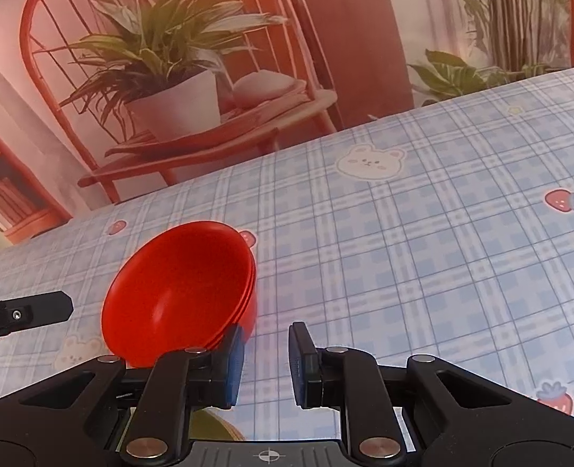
### depth of the surface at [471, 9]
Close to 447 millimeters.

### depth of the surface at [440, 34]
Close to 483 millimeters.

### depth of the surface at [572, 299]
Close to 206 millimeters.

### depth of the surface at [529, 233]
Close to 251 millimeters.

